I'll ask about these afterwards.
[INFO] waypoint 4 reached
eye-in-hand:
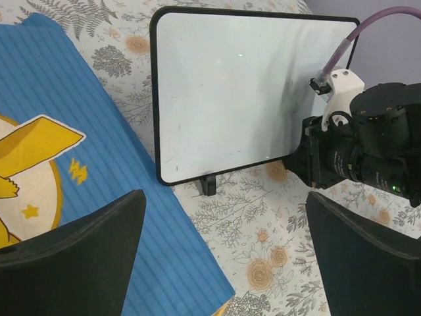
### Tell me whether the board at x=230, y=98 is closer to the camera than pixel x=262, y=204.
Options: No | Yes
Yes

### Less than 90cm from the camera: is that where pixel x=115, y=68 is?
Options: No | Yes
Yes

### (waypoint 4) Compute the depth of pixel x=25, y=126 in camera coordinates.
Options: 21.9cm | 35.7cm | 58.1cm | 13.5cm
35.7cm

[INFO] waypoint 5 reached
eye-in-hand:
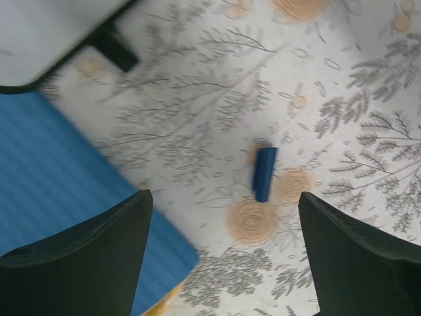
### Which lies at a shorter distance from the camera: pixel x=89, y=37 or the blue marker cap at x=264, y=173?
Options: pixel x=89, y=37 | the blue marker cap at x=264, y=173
pixel x=89, y=37

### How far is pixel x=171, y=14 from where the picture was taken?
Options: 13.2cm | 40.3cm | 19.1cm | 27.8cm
19.1cm

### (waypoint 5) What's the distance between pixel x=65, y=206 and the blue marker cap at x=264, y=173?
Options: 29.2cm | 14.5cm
14.5cm

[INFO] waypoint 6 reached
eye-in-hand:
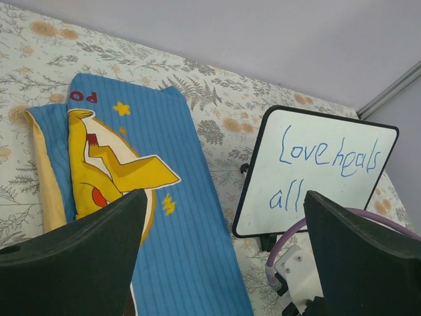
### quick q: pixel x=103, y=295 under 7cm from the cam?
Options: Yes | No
No

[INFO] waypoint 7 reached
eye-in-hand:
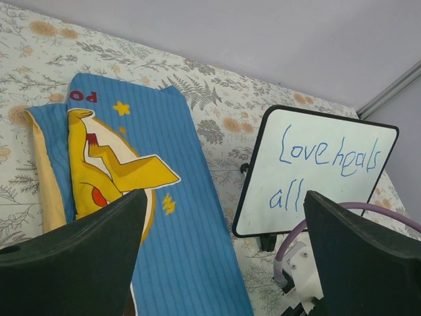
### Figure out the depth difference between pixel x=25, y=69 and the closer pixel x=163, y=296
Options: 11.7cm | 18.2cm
11.7cm

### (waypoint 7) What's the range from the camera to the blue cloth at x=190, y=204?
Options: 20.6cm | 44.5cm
44.5cm

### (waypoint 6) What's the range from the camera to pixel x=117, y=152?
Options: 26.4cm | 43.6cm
43.6cm

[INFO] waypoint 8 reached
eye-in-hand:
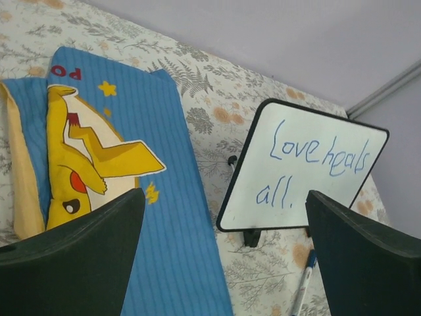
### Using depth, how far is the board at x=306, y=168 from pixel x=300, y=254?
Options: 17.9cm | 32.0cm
17.9cm

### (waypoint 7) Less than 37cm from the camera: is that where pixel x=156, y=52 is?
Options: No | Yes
No

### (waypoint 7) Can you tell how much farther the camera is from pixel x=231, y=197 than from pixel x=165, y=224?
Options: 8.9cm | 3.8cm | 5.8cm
8.9cm

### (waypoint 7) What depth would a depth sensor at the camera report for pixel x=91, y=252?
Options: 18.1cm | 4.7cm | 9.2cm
9.2cm

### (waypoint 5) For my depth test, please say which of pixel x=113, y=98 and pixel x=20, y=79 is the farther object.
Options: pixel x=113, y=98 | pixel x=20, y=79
pixel x=113, y=98

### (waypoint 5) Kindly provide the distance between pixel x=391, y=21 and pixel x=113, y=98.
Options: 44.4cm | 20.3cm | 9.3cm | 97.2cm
20.3cm

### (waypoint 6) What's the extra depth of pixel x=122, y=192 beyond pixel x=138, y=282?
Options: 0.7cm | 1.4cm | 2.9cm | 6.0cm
6.0cm

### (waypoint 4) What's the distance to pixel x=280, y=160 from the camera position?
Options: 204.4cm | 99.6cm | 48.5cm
48.5cm

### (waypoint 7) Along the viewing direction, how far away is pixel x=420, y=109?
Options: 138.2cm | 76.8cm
76.8cm

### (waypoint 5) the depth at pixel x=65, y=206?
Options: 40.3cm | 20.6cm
20.6cm

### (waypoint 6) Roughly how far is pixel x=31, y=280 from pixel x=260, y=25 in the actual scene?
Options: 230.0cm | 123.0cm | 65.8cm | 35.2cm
65.8cm

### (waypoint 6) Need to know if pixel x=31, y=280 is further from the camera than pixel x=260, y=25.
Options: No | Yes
No

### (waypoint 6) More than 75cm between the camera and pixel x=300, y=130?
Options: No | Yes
No

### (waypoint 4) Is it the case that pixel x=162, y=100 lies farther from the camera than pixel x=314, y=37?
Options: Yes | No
No

